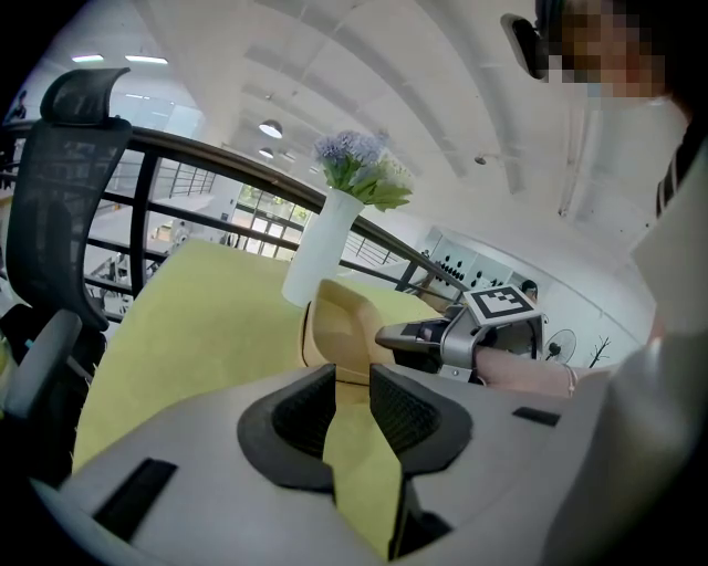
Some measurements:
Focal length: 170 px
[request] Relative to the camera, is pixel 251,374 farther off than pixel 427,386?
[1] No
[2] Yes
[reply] [2]
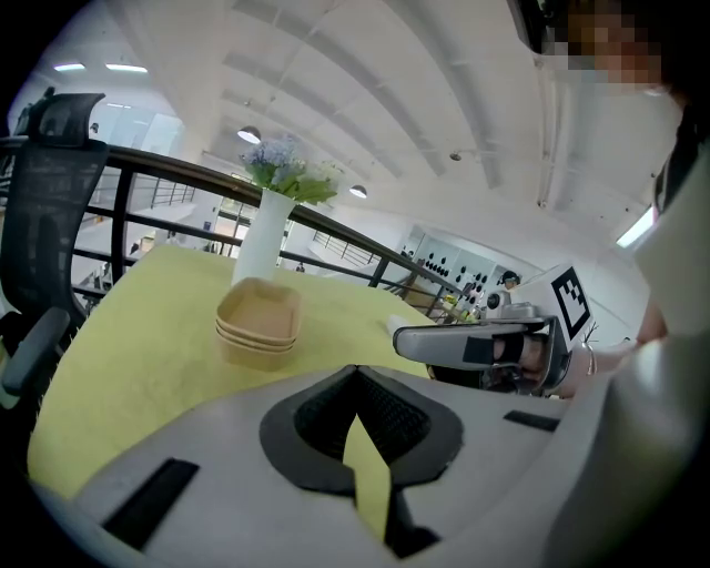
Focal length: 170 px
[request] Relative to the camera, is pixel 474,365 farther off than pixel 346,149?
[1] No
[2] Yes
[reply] [1]
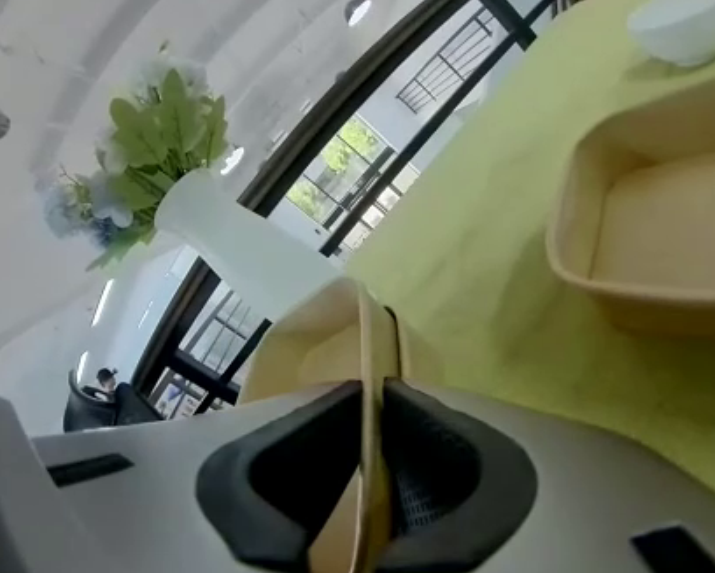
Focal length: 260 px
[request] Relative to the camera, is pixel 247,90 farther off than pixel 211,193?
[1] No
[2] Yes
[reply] [2]
